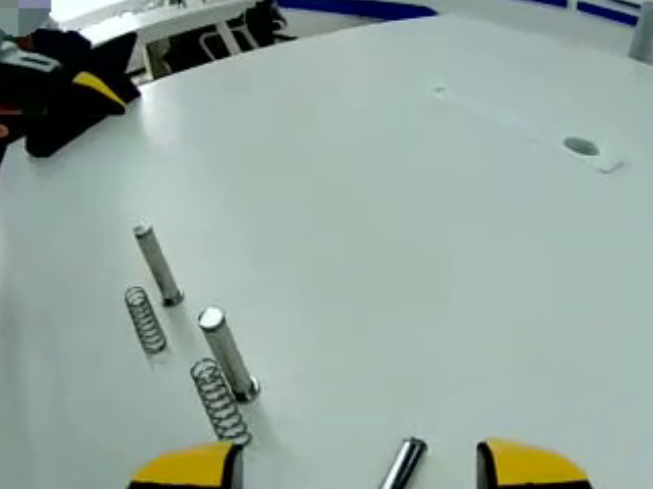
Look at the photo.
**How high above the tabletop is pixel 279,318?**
0.0 cm

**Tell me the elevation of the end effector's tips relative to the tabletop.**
5.7 cm

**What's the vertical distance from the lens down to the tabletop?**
18.4 cm

